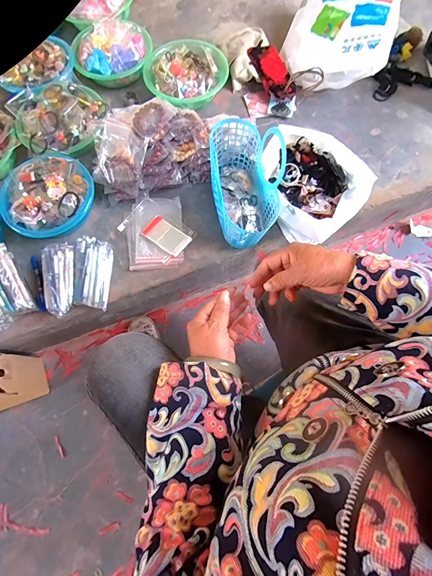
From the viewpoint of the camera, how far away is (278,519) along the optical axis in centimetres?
19.3

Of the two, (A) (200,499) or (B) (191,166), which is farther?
(B) (191,166)

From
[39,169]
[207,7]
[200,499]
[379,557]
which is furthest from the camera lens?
[207,7]

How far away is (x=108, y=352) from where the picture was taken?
38.9 cm

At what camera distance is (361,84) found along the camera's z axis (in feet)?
2.987

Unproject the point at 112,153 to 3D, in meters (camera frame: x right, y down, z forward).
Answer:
(-0.259, -0.337, 0.734)

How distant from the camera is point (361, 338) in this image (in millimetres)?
436

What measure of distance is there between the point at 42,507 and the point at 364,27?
1536mm

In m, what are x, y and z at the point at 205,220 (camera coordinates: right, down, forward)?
(-0.028, -0.178, 0.780)

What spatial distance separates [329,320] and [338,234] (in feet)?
1.705

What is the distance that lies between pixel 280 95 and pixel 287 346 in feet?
2.520

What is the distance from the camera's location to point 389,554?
121 millimetres

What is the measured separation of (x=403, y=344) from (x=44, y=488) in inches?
36.24

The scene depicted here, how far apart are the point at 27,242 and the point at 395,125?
1096 mm

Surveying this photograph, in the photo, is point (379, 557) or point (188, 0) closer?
point (379, 557)

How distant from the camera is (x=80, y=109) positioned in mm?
791

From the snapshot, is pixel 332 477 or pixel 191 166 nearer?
pixel 332 477

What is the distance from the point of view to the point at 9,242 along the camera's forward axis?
75.3 cm

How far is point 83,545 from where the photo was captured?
0.731 metres

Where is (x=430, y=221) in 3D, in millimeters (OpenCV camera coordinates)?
(713, -220, 976)

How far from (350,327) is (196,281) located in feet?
1.478

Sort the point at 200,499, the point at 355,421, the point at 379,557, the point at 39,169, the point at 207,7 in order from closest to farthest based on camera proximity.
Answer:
the point at 379,557
the point at 355,421
the point at 200,499
the point at 39,169
the point at 207,7

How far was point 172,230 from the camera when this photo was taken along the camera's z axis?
0.761 metres
